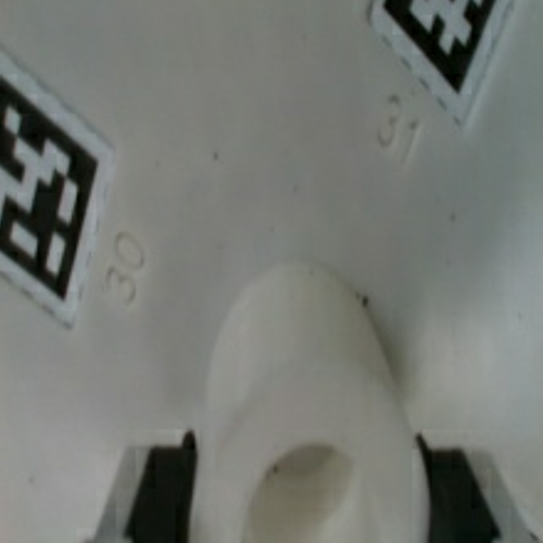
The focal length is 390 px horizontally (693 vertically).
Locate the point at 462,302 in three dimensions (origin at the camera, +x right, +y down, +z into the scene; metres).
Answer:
(0.046, 0.004, 0.093)

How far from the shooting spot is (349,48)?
3.31 inches

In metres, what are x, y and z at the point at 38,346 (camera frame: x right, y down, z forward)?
(-0.061, 0.011, 0.104)

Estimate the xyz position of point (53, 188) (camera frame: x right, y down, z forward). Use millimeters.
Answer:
(-53, -11, 96)

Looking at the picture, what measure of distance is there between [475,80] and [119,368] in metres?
0.088

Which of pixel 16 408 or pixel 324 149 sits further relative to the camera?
pixel 16 408

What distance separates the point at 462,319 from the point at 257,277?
50mm

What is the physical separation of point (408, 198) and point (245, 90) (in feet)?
0.129

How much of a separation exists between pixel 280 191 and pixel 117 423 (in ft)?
0.167

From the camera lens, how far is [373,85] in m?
0.083

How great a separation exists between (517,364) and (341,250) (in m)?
0.048

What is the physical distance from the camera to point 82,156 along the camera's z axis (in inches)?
3.74

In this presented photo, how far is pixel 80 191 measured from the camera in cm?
9.6

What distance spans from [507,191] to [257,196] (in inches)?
2.23

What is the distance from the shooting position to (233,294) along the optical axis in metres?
0.090

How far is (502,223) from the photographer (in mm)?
90

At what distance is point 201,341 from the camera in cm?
9.2

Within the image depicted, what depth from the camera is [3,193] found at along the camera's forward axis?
0.313 feet

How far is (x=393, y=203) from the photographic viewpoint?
8.8cm
